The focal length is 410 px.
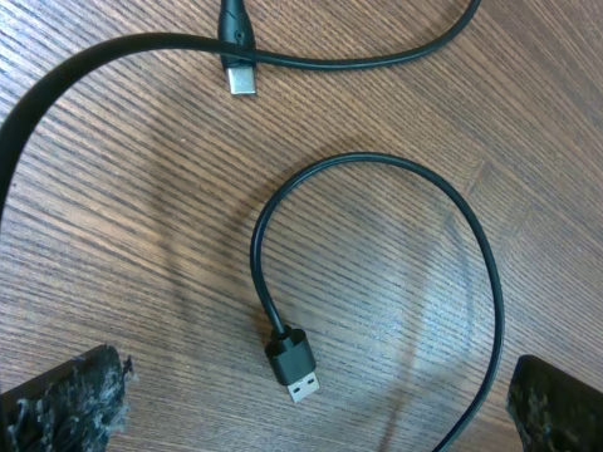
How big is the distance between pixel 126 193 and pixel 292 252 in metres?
0.057

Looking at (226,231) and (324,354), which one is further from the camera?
(324,354)

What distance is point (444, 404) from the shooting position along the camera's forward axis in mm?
188

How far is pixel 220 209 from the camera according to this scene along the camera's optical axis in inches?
5.24

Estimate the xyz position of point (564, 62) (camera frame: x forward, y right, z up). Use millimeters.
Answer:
(175, 118, 73)

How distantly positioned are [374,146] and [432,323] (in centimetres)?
8.3

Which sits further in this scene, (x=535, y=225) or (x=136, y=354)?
(x=535, y=225)

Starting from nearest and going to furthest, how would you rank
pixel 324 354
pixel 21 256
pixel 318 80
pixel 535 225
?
pixel 21 256 < pixel 318 80 < pixel 324 354 < pixel 535 225

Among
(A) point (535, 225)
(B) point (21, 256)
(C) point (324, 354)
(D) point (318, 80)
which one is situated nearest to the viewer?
(B) point (21, 256)

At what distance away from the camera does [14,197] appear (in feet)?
0.370

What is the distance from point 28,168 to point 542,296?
22.0 cm

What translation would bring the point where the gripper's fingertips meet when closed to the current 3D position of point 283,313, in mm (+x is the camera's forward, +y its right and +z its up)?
(54, -10, 2)

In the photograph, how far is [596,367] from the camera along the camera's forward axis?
9.06 inches

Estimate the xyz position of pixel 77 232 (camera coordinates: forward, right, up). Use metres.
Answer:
(0.120, -0.064, -0.002)

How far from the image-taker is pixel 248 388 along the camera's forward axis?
0.149m

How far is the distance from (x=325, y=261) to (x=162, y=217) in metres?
0.059

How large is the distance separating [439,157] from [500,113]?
1.41 inches

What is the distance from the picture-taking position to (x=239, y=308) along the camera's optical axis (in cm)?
14.2

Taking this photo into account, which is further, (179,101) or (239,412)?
(239,412)

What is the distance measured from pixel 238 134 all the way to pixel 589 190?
0.179m

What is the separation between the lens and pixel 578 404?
70 millimetres

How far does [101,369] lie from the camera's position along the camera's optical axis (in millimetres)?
89

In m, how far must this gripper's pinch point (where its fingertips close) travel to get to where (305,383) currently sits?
0.060

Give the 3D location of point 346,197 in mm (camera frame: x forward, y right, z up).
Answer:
(149, 16, 10)

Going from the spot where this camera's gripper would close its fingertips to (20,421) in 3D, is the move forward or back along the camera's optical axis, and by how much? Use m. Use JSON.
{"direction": "back", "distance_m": 0.029}

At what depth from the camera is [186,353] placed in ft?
0.454

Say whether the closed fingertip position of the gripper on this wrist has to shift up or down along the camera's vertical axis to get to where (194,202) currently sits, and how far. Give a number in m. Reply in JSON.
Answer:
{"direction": "up", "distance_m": 0.041}
